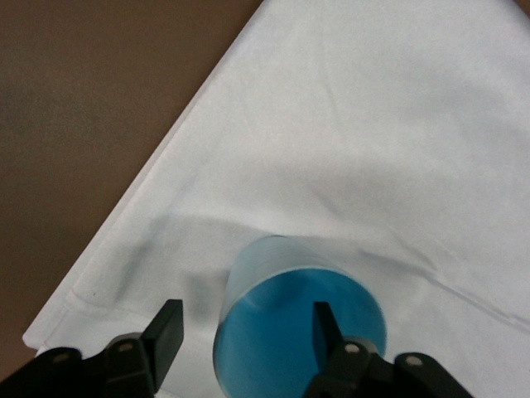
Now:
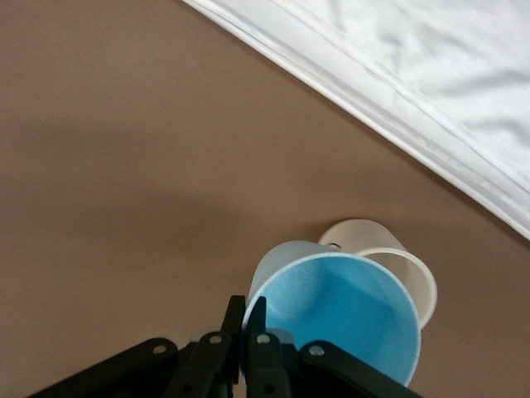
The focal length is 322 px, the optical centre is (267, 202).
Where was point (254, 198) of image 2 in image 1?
out of view
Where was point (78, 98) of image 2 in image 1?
out of view
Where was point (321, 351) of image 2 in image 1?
on the gripper
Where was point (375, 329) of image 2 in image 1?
moved
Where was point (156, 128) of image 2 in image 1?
out of view
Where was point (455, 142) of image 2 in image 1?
out of view
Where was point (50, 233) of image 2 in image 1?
out of view
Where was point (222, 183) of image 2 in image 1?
out of view
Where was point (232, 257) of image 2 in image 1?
out of view
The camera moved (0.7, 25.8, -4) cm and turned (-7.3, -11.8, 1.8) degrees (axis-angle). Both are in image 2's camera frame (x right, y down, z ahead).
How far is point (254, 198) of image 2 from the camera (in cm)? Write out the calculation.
Same point in image 1: out of view, so can't triangulate
Depth ≈ 32.9 cm
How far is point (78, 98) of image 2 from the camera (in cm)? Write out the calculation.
Same point in image 1: out of view, so can't triangulate
Depth ≈ 30.9 cm
